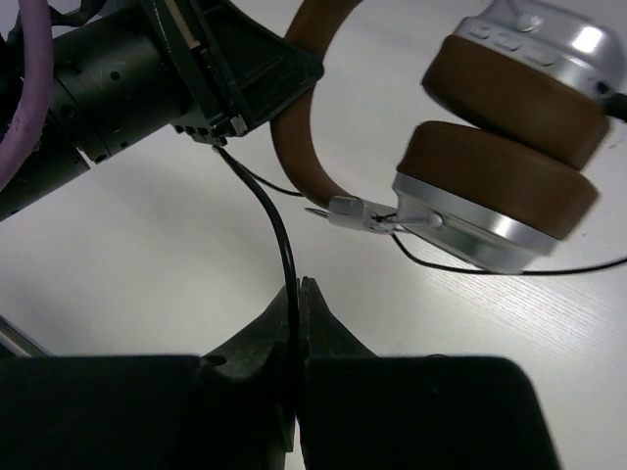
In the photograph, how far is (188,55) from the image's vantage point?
0.604 feet

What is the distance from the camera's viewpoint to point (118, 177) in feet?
1.591

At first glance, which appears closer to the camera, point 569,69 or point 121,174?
point 569,69

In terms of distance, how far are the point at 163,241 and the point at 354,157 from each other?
24.5 cm

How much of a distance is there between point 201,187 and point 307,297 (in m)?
0.377

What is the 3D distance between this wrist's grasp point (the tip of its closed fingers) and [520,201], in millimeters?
87

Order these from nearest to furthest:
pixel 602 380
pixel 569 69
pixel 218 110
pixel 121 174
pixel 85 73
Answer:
pixel 569 69, pixel 85 73, pixel 218 110, pixel 602 380, pixel 121 174

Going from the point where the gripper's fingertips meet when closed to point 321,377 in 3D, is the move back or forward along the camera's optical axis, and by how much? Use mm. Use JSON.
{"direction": "back", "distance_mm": 117}

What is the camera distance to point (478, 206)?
0.145 m

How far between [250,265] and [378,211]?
0.845 ft

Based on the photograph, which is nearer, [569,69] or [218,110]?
[569,69]

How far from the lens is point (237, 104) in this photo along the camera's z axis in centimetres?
20.8

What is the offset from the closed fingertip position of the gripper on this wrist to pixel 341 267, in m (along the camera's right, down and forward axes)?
(0.033, 0.013, 0.270)

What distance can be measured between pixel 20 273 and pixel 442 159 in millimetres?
528

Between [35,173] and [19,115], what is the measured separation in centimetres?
4.6

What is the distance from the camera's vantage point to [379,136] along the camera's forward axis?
451mm

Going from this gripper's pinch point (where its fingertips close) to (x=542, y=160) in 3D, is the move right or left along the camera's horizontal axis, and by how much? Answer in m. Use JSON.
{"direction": "right", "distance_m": 0.087}

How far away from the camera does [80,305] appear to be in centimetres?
45.0

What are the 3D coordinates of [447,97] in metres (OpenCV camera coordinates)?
(0.054, -0.057, 0.157)

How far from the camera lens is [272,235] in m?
0.439

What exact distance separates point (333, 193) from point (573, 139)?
0.121 meters

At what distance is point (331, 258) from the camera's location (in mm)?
423

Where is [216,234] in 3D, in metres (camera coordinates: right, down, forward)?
(-0.115, -0.004, 0.448)

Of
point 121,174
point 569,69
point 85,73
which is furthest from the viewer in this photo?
point 121,174

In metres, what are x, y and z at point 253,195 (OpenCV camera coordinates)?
(-0.073, -0.050, 0.454)

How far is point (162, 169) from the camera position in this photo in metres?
0.479

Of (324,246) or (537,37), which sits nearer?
(537,37)
